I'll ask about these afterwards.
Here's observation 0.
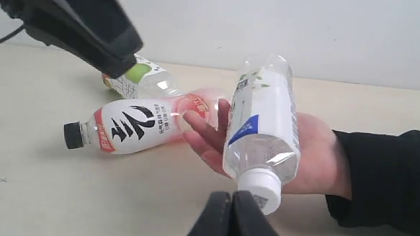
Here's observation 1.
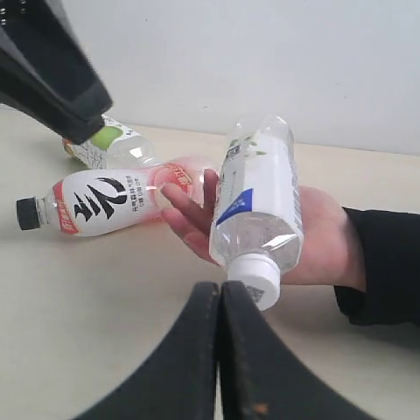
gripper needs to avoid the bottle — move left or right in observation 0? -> right
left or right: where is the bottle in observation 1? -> left
